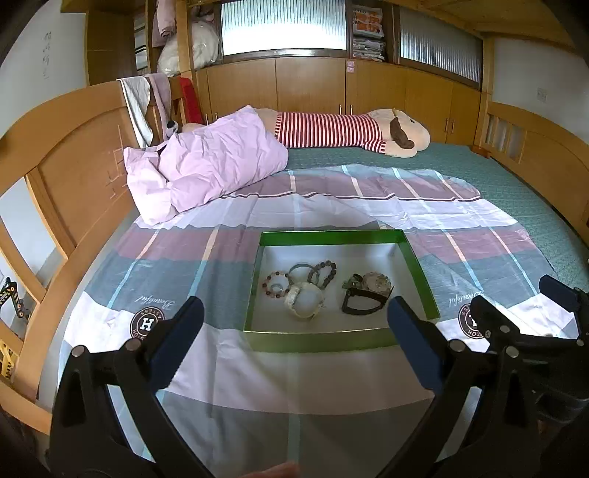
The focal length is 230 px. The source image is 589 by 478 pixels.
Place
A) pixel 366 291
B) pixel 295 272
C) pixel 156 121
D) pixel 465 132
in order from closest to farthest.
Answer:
pixel 366 291
pixel 295 272
pixel 156 121
pixel 465 132

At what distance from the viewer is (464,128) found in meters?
1.15

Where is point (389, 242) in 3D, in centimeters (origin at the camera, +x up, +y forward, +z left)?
(-1.8, 42.6, -19.0)

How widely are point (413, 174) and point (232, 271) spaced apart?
0.72 m

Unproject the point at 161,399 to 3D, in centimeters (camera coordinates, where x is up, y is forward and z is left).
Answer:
(-25.0, 22.6, 20.2)

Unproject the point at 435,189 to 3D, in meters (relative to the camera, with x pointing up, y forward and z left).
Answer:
(0.156, 0.680, -0.498)

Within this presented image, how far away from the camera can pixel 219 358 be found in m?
0.29

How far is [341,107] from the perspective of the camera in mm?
1116

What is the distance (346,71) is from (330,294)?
3.880 ft

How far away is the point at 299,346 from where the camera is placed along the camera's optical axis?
28.7 centimetres

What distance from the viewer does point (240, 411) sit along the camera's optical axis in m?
0.23

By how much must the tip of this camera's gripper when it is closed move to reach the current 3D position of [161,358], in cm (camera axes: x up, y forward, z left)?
(-1.2, -6.7, 5.0)

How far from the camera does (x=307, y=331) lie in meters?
0.33

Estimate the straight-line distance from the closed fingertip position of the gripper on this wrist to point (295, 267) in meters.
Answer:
0.31

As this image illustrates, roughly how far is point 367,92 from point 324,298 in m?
1.20

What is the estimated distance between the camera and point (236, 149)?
26.57 inches

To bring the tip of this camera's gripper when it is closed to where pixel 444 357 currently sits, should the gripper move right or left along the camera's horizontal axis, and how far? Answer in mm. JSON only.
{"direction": "right", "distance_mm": 54}

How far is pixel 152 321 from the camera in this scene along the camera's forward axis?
33.8 cm

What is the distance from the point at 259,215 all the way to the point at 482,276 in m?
0.58

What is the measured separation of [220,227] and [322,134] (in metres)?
0.71

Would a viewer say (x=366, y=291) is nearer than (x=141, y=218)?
Yes

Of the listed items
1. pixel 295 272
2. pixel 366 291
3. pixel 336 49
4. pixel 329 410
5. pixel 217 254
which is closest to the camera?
pixel 329 410

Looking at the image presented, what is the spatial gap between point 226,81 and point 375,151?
0.88m

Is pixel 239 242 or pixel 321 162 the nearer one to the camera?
pixel 239 242

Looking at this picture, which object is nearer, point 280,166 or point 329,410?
point 329,410

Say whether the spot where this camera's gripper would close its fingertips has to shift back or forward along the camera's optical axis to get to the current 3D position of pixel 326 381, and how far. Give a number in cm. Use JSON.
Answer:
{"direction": "forward", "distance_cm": 13.7}

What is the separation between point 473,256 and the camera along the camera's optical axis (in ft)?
1.40
